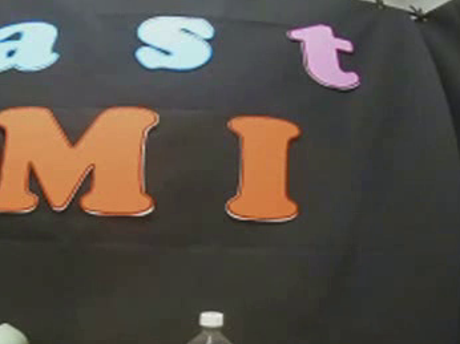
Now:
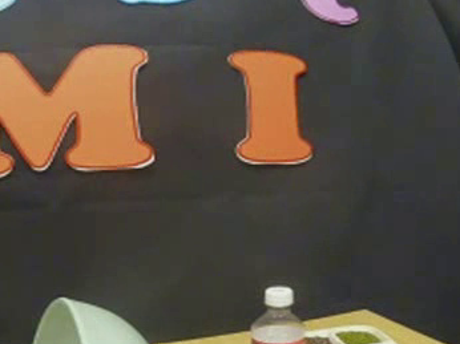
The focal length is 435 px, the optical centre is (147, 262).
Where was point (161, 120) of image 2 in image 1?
[163, 175]
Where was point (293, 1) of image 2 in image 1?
[296, 68]
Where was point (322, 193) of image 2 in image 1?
[304, 249]
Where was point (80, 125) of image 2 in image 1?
[95, 175]
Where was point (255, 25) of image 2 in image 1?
[258, 91]
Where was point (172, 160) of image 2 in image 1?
[169, 211]
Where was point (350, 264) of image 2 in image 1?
[327, 316]
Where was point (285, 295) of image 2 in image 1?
[216, 318]
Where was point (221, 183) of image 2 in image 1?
[210, 235]
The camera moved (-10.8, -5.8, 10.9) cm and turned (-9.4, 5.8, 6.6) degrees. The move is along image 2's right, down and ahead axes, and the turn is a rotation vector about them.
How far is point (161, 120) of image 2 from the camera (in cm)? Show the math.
Match in image 1: (163, 175)
Lens distortion: too large to triangulate
Depth by eye ≈ 71.2 cm
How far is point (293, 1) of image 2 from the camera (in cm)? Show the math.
Match in image 1: (296, 68)
Lens distortion: too large to triangulate
Depth by eye ≈ 68.9 cm
